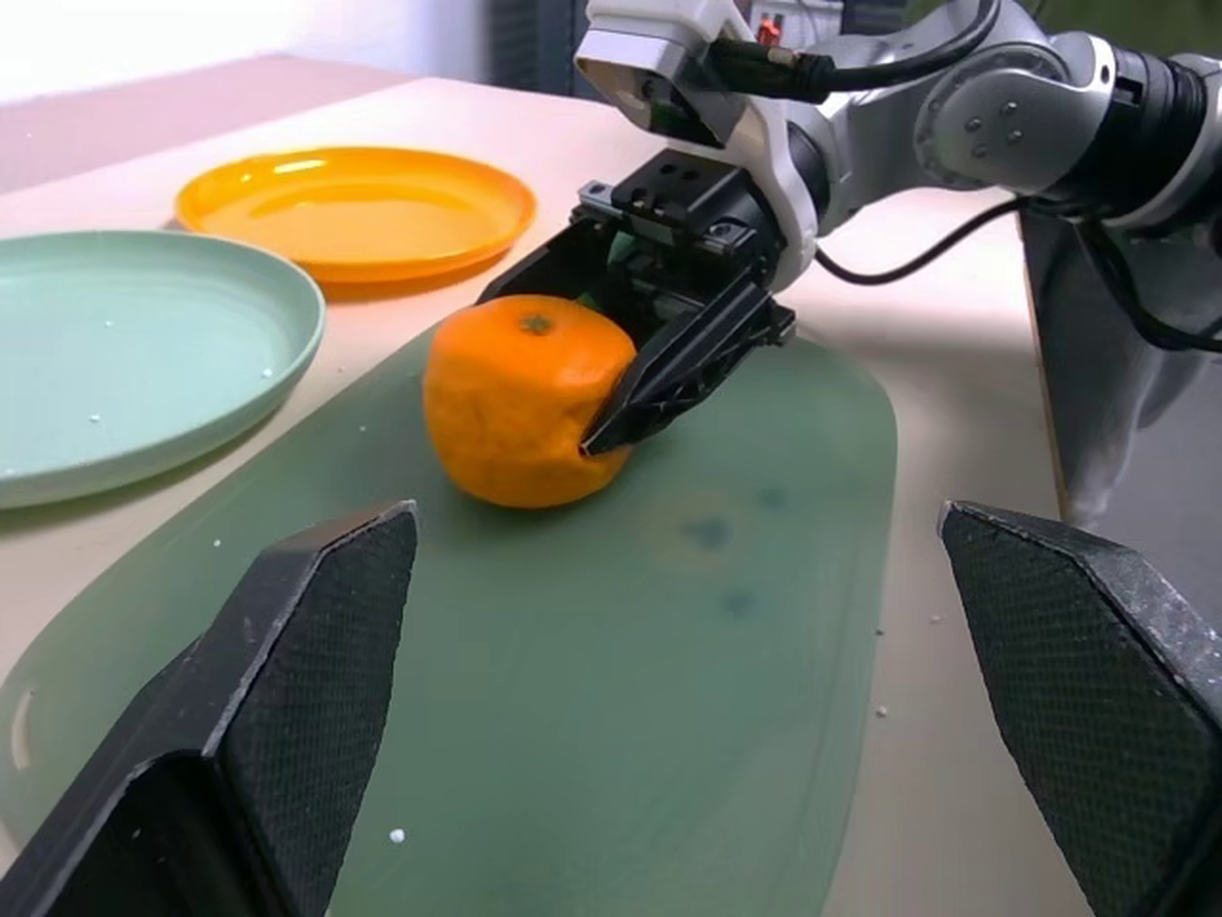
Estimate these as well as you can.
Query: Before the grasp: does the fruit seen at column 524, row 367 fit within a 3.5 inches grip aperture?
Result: yes
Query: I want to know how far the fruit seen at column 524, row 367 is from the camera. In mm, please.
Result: approximately 210 millimeters
